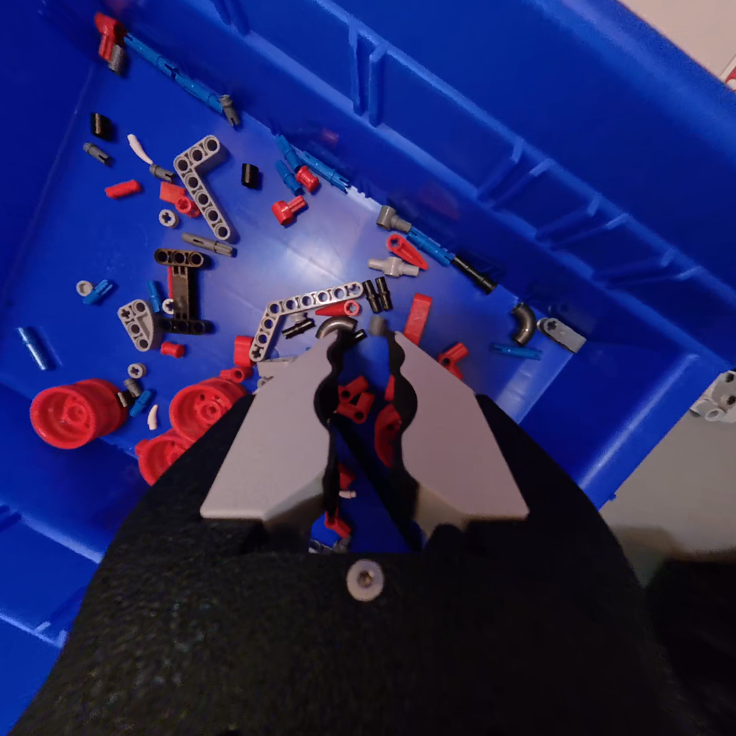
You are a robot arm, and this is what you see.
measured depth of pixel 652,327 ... 4.2 inches.
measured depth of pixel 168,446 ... 6.3 inches.
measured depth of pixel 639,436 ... 4.5 inches.
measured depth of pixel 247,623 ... 1.8 inches.
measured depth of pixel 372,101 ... 3.3 inches.
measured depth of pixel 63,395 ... 6.1 inches.
